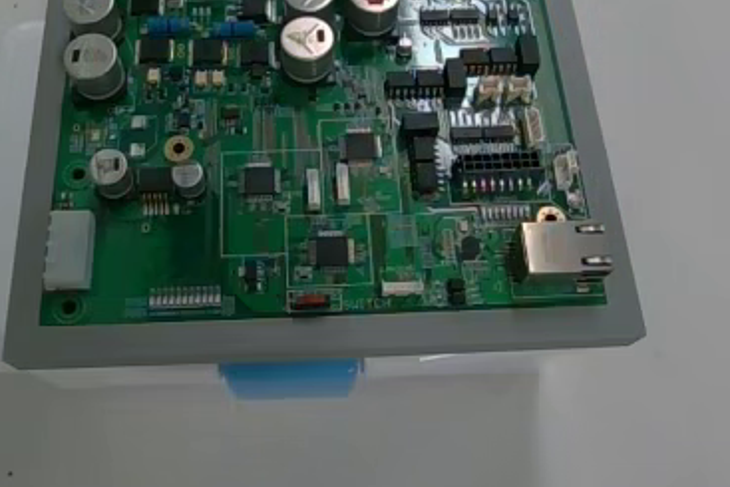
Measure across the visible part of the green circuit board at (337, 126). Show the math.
Real size: about 16.9 cm
Edges: (61, 137), (568, 117)
Size in pixels = sqrt((568 - 61)^2 + (137 - 117)^2) = 507 px
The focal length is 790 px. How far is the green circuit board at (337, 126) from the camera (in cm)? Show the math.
Depth = focal length * real size / size in pixels = 790 * 16.9 / 507 = 26.3 cm
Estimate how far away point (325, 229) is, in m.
0.24
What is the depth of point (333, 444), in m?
0.35
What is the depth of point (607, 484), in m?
0.34
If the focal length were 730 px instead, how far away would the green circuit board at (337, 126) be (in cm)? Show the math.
Depth = focal length * real size / size in pixels = 730 * 16.9 / 507 = 24.3 cm
